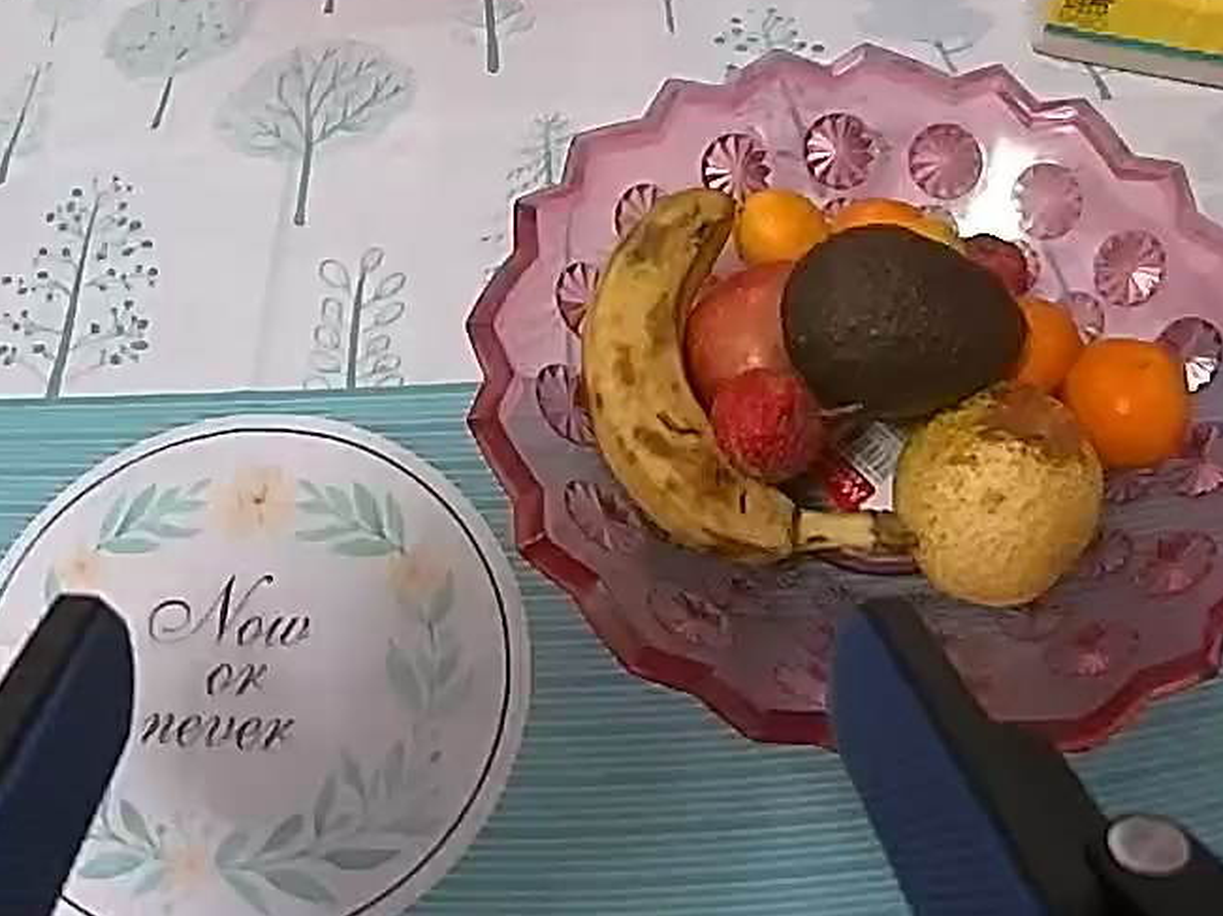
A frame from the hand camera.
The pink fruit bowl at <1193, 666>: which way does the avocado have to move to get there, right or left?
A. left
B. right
B.
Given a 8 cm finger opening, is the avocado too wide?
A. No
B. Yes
A.
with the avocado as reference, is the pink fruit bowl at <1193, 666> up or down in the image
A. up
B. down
B.
